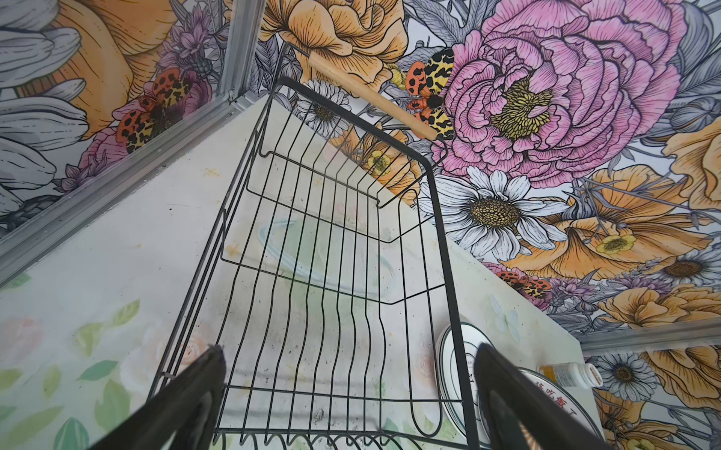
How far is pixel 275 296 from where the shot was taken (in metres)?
0.380

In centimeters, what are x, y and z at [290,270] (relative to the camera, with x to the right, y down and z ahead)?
(-9.9, 8.2, 41.0)

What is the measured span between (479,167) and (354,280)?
13.57 inches

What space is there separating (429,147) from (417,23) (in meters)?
0.211

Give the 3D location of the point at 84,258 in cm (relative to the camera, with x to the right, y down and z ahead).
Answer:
(-30.9, 4.5, 29.3)

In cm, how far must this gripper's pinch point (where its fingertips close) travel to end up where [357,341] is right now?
34.7

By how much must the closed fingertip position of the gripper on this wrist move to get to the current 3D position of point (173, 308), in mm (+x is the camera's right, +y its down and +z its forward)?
(-219, 55, 220)

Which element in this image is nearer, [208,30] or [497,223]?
[208,30]

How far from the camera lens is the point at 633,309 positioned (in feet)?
2.165

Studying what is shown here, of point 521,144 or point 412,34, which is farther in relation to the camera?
point 521,144

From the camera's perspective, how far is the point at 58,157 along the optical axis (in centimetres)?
30.6

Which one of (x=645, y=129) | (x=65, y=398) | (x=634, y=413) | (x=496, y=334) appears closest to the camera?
(x=65, y=398)

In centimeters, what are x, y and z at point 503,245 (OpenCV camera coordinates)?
(39.2, 6.8, 64.9)

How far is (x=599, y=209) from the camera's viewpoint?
514 millimetres

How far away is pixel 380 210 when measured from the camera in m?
0.590

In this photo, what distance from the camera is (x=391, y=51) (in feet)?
1.471

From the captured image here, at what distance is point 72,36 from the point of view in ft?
0.815

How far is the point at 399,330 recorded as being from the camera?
46.1 cm

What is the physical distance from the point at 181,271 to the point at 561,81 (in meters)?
0.625

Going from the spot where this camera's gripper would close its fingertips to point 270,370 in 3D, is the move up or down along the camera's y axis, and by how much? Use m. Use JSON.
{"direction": "down", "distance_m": 0.139}

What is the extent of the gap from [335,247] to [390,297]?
14.1cm

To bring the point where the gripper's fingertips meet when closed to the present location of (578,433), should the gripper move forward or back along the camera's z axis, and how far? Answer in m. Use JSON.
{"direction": "back", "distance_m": 0.035}

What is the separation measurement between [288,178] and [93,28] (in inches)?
11.72

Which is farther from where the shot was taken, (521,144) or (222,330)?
(521,144)

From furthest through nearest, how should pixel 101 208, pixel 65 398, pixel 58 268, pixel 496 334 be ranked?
pixel 496 334 > pixel 101 208 > pixel 58 268 > pixel 65 398

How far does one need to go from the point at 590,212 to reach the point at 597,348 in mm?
516

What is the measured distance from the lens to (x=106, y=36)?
0.277 metres
